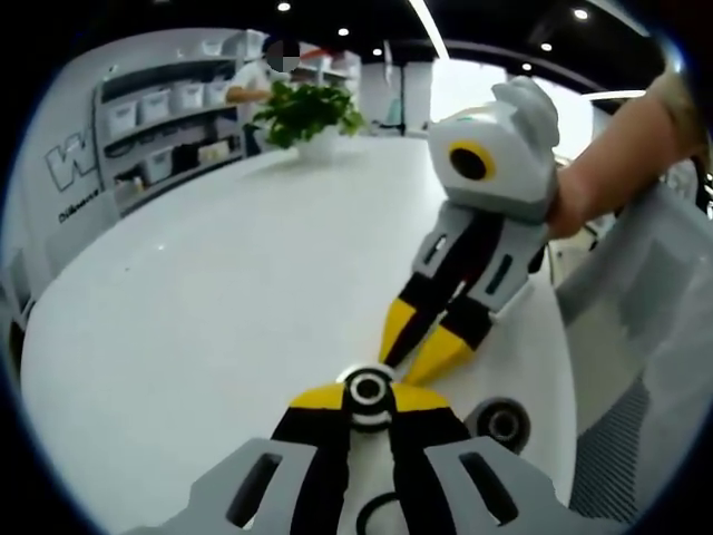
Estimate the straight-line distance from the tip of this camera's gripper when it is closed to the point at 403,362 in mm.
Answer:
46

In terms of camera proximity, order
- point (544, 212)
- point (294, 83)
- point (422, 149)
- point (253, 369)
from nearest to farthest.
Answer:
point (544, 212) < point (253, 369) < point (422, 149) < point (294, 83)

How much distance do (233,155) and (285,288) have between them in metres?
2.49

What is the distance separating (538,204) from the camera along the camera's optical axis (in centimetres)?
9.9

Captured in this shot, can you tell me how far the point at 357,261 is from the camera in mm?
256

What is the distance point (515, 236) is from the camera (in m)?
0.12

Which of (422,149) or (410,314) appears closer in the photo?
(410,314)

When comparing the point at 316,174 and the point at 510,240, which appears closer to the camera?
the point at 510,240

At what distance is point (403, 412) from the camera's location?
0.08 meters

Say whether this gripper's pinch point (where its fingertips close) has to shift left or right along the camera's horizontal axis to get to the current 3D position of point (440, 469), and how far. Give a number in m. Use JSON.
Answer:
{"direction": "right", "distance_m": 0.017}

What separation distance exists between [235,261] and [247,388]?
0.17 m

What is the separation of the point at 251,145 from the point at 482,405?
173.4 cm

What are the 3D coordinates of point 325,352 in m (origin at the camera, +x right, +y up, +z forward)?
(-0.028, -0.057, 0.164)

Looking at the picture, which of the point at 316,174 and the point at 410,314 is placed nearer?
the point at 410,314

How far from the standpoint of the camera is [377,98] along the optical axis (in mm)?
4082

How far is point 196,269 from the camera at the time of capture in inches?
9.83

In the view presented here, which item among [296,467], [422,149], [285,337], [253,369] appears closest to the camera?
[296,467]

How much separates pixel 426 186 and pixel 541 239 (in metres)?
0.41

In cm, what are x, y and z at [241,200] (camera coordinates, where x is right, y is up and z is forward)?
(-27.2, 16.3, 45.5)

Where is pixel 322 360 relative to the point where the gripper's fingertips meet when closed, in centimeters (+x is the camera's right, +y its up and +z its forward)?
(-3.3, -0.3, 4.3)

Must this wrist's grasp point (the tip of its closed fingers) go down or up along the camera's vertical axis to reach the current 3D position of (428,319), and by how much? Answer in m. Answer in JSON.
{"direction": "up", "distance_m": 0.028}

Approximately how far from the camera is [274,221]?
1.138 ft

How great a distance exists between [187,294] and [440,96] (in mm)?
5639

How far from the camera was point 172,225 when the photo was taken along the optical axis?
14.98 inches

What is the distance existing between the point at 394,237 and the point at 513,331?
18.0 centimetres

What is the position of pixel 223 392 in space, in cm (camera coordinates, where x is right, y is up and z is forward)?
(-10.0, -8.5, 13.1)

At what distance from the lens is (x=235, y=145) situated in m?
2.20
